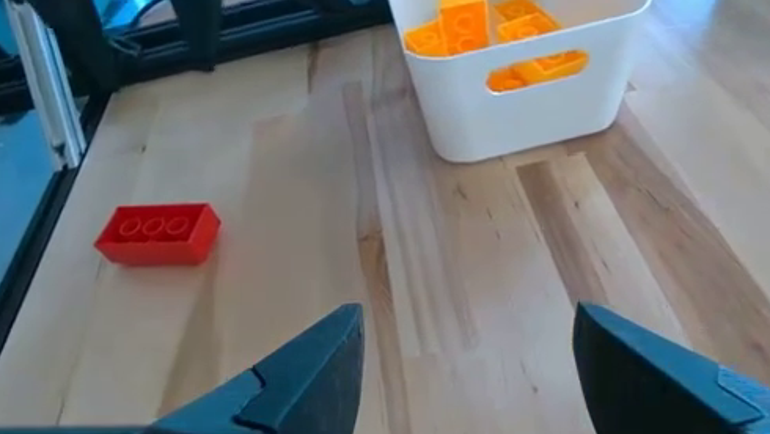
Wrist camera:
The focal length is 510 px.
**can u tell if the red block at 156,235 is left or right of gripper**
left

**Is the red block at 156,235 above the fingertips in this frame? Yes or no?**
yes

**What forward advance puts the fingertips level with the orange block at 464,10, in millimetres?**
approx. 269 millimetres

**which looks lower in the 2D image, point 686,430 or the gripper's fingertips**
point 686,430

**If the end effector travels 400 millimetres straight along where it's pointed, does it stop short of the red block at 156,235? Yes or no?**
no

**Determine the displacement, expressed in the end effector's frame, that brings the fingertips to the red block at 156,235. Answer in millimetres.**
left: 171 millimetres, down: 48 millimetres, forward: 185 millimetres

